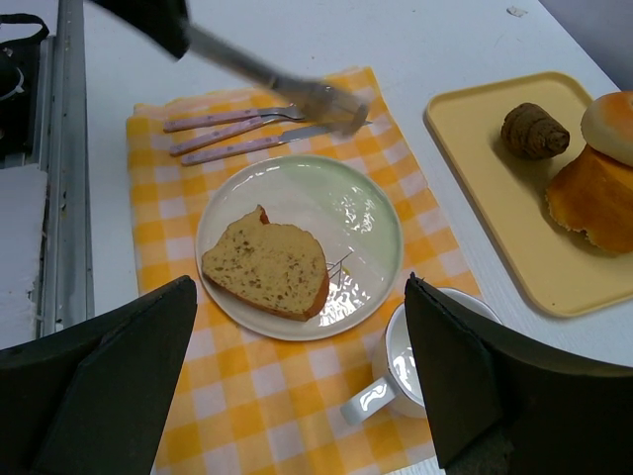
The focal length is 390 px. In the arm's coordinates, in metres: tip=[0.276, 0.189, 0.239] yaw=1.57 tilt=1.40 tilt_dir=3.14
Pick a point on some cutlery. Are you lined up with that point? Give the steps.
Cutlery: pixel (231, 134)
Going straight down, the gripper lands at: (298, 383)
Error right in the picture: about -0.090 m
Error up in the picture: about 0.282 m
Picture right, in the arm's axes = (cos(yaw), sin(yaw)) = (cos(1.57), sin(1.57)) = (0.001, 1.000)
Picture up, in the arm's axes = (-sin(yaw), cos(yaw)) = (-1.000, 0.001)
Move = error right * picture right + error up * picture up = -0.090 * (0.001, 1.000) + 0.282 * (-1.000, 0.001) = (-0.282, -0.090) m
New position = tip + move = (0.276, 0.189) + (-0.282, -0.090) = (-0.006, 0.099) m
Distance to move = sqrt((-0.282)^2 + (-0.090)^2) = 0.296 m
Lined up (within 0.02 m)? 0.296 >= 0.02, so no
